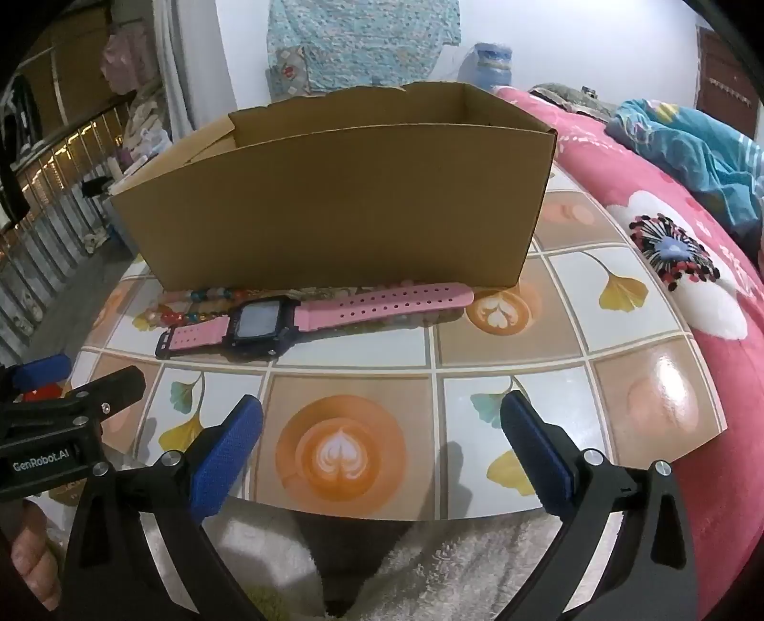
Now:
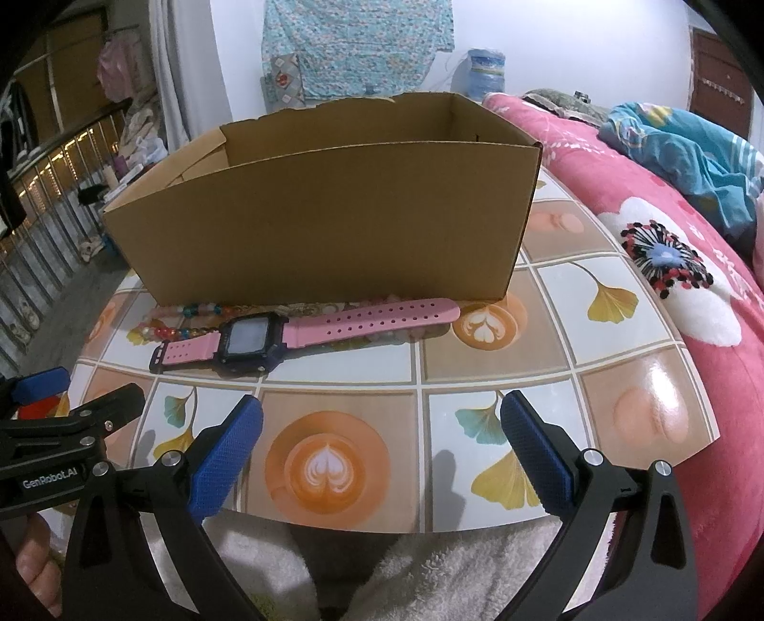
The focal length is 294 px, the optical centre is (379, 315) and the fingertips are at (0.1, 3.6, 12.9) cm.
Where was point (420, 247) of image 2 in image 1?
[436, 229]
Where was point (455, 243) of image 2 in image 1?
[471, 227]
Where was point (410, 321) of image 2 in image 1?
[424, 305]
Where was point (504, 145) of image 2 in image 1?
[520, 131]
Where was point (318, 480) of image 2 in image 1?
[331, 466]
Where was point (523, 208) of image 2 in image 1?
[537, 194]
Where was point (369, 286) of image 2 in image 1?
[385, 271]
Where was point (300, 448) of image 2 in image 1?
[312, 433]
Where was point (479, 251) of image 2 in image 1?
[494, 236]
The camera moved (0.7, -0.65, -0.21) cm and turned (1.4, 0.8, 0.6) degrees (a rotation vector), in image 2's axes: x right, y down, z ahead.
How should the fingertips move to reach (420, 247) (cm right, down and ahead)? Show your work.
Same point in image 1: (436, 229)
Lens distortion: too large to triangulate
Depth by eye: about 18.1 cm
Right of the camera = (x - centre x) * depth / focal length = (420 - 379) * 18.1 / 294 = 2.5 cm
Down from the camera = (y - centre y) * depth / focal length = (247 - 315) * 18.1 / 294 = -4.2 cm
From the fingertips = (right, down, depth) - fingertips = (2.5, -4.2, 18.1) - (0.1, 3.6, 12.9) = (2.4, -7.8, 5.2) cm
Is that point where the fingertips would close? no
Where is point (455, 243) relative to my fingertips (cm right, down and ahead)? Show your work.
Same point in image 1: (471, 227)
Lens distortion: too large to triangulate
Depth by eye: about 17.8 cm
Right of the camera: about 4.8 cm
Down from the camera: about -4.5 cm
From the fingertips = (right, down, depth) - fingertips = (4.8, -4.5, 17.8) - (0.1, 3.6, 12.9) = (4.7, -8.1, 4.9) cm
Is that point where the fingertips would close? no
